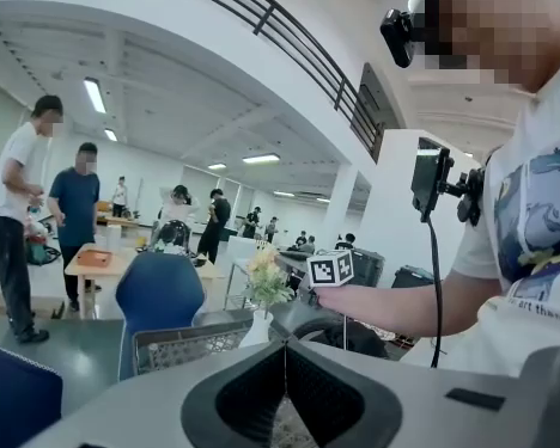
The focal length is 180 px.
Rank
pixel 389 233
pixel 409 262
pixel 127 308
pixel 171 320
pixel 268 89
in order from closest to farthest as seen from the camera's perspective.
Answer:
pixel 127 308, pixel 171 320, pixel 268 89, pixel 409 262, pixel 389 233

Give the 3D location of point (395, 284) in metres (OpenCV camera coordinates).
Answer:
(1.666, 0.828, 2.225)

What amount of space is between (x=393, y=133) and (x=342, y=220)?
2.350m

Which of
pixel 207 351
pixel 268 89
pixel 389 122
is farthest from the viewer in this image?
pixel 389 122

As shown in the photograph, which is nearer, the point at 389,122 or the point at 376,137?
the point at 376,137

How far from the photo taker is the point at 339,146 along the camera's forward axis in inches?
100.62

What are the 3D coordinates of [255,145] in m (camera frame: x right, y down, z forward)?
(-0.540, -1.776, 3.960)

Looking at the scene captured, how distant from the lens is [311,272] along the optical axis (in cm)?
38.2

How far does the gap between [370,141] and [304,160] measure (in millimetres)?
1504

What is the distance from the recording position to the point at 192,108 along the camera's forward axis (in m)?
2.753

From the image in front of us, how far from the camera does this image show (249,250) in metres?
4.962

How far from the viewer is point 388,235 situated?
304.2 cm

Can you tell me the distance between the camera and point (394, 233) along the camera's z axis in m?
2.982

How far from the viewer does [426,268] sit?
8.071 ft

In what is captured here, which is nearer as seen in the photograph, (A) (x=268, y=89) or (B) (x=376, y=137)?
(A) (x=268, y=89)

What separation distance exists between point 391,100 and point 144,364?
6009 millimetres

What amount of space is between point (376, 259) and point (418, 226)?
42.46 inches

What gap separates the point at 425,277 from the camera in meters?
1.943

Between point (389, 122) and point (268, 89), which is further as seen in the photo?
point (389, 122)

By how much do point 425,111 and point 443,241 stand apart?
481.7 cm

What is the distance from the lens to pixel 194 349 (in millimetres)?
495

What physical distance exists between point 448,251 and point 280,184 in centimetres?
477.0

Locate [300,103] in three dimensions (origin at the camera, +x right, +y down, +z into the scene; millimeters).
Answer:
(234, -1399, 1936)
